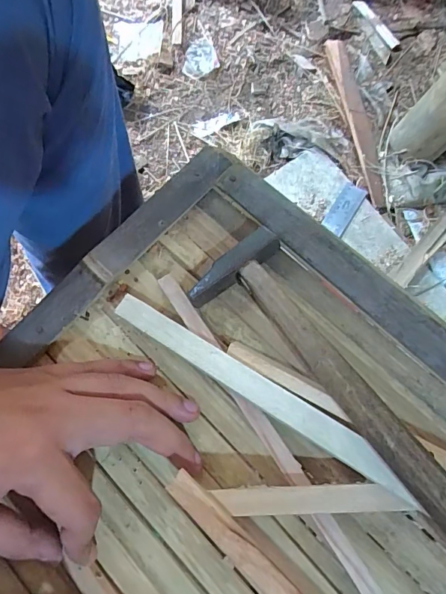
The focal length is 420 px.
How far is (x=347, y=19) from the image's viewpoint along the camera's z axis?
79.2 cm

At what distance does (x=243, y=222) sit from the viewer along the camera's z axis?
299mm

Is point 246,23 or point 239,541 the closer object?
point 239,541

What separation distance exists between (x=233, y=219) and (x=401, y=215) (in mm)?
471

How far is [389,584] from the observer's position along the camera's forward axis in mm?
233

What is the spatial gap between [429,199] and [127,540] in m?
0.648

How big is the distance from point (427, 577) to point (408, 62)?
2.711 ft

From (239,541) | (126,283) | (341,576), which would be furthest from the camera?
(126,283)

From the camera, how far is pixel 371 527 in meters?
0.241

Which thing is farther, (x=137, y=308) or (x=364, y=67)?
(x=364, y=67)

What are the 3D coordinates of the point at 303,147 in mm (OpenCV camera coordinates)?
(135, -253, 710)

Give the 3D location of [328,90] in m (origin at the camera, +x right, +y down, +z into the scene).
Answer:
(0.188, -0.367, 0.748)

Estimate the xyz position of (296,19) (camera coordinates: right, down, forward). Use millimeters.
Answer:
(143, -539, 817)

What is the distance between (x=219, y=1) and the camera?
81.5cm

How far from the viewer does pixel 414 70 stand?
0.765m

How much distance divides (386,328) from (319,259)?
0.198 ft

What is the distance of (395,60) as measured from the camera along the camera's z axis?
0.771 metres

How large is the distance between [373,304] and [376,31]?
2.453 feet

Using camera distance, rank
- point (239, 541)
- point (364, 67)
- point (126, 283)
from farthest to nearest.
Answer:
point (364, 67) → point (126, 283) → point (239, 541)

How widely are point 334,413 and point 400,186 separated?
0.546 metres

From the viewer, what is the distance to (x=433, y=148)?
25.68 inches

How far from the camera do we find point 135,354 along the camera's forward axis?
28.1cm

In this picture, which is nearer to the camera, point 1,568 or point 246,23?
point 1,568
